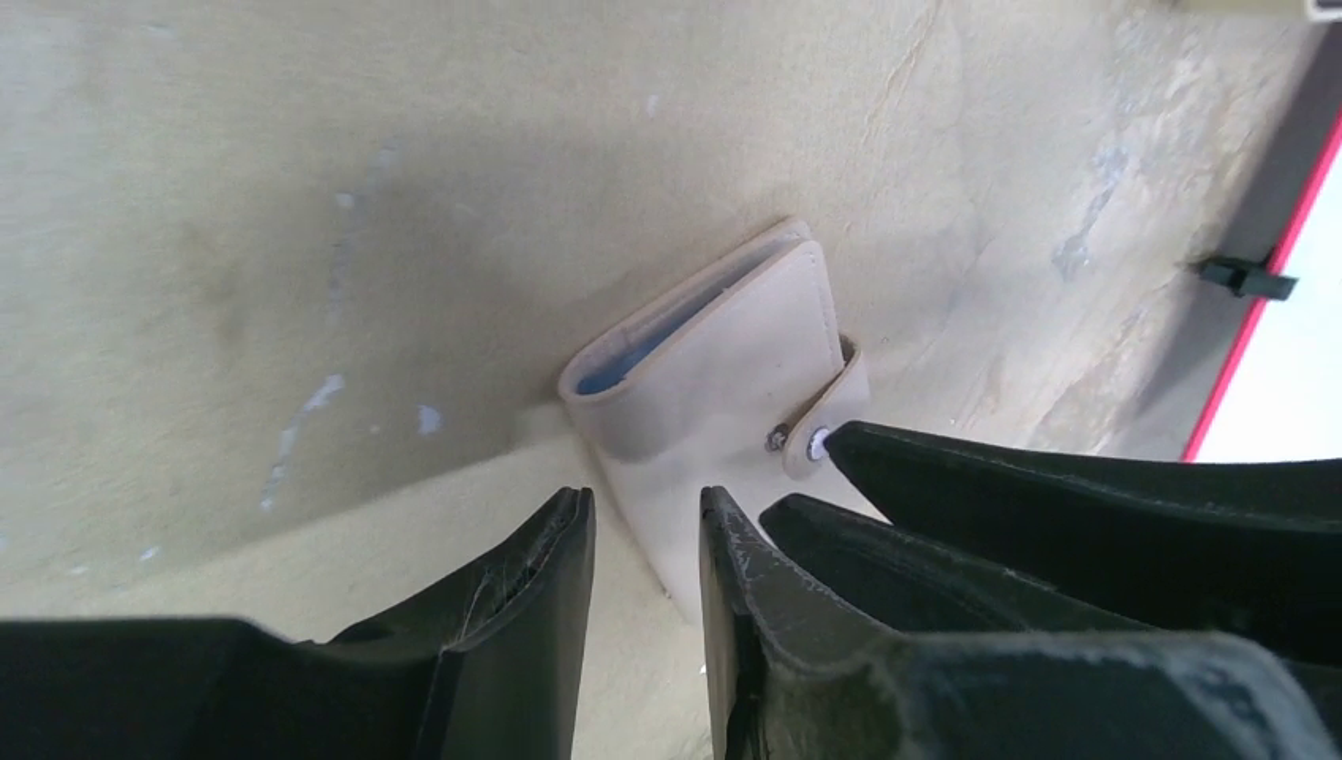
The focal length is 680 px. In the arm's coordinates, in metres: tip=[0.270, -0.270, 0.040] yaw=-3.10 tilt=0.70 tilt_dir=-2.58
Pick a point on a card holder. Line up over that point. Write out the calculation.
Card holder: pixel (711, 388)
Spot straight below the gripper: (603, 463)
Error right in the image ≈ 0.028 m
Error up in the image ≈ 0.014 m
Image right, in the arm's axes = (cos(yaw), sin(yaw)) = (cos(-3.10), sin(-3.10)) = (-0.999, -0.042)
Image up, in the arm's axes = (-sin(yaw), cos(yaw)) = (0.042, -0.999)
Move = error right · image right + error up · image up = 0.028 · (-0.999, -0.042) + 0.014 · (0.042, -0.999) = (-0.027, -0.015) m
Target = tip + move = (0.270, -0.270) + (-0.027, -0.015) = (0.243, -0.285) m
Length of the move = √((-0.027)² + (-0.015)²) = 0.031 m
Already lined up (within 0.02 m)? 0.031 ≥ 0.02, so no
